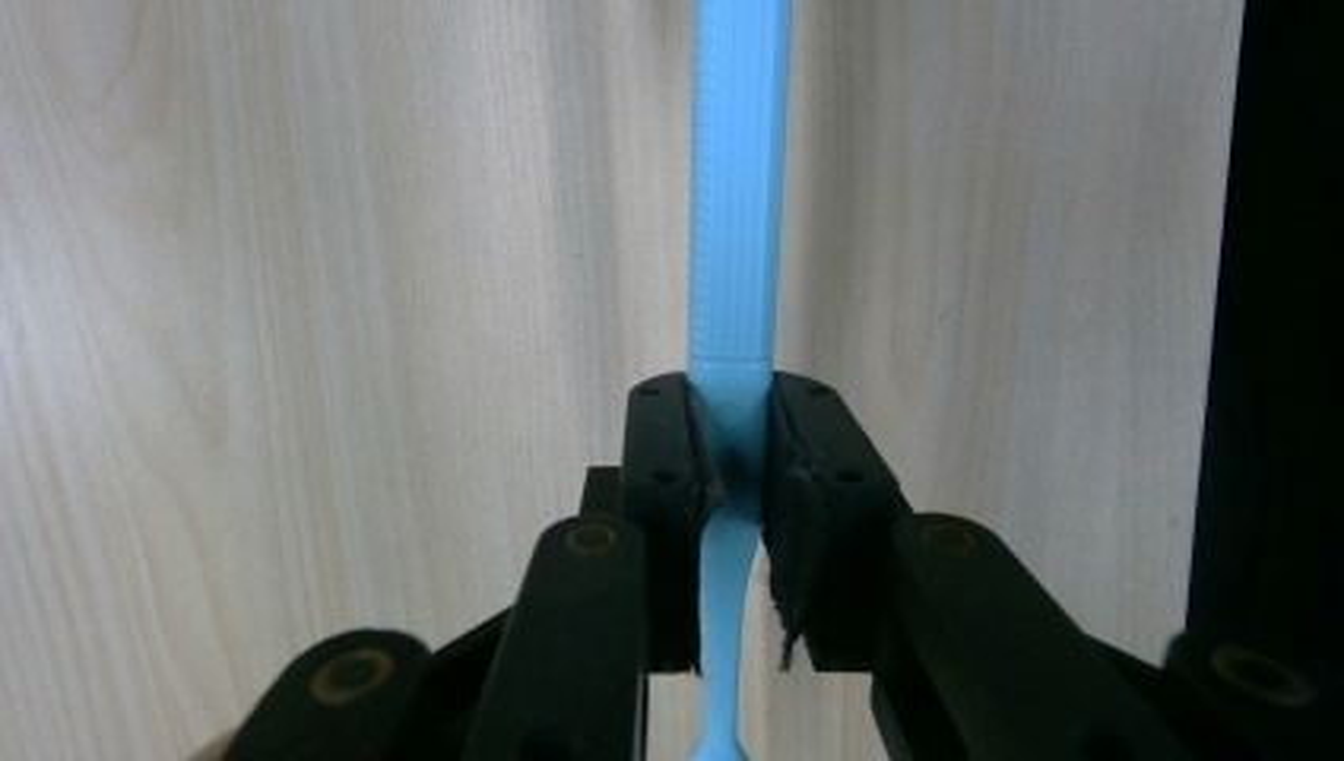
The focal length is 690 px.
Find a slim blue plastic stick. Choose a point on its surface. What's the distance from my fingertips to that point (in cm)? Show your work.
Where the fingertips would meet: at (730, 426), depth ≈ 11.4 cm
Slim blue plastic stick: at (740, 255), depth ≈ 8.8 cm
Ahead = object depth − fingertip depth = 8.8 − 11.4 = -2.6 cm
Right of the fingertips ≈ -0.1 cm
Down from the fingertips ≈ -2.4 cm
Straight-line distance = √(ahead² + right² + down²) = √((-2.6)² + (-0.1)² + (-2.4)²) = 3.5 cm
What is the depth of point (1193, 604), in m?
0.173
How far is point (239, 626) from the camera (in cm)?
19.0
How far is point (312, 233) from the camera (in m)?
0.167
